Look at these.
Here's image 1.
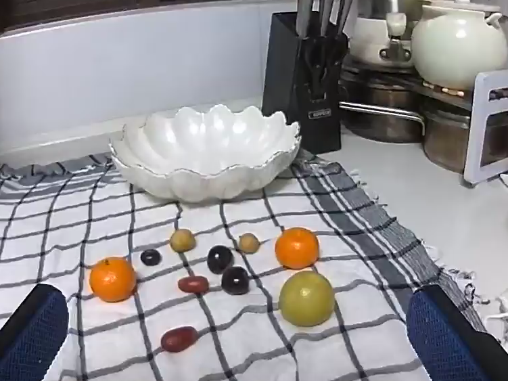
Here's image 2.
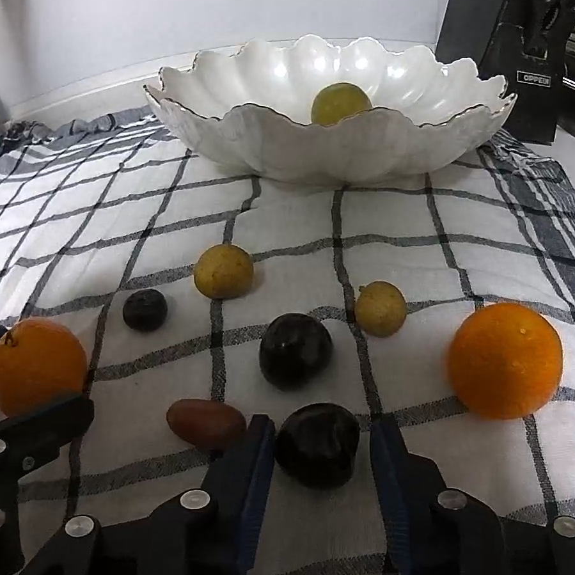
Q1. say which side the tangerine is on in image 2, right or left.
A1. Right.

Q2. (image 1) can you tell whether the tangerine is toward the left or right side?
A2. Left.

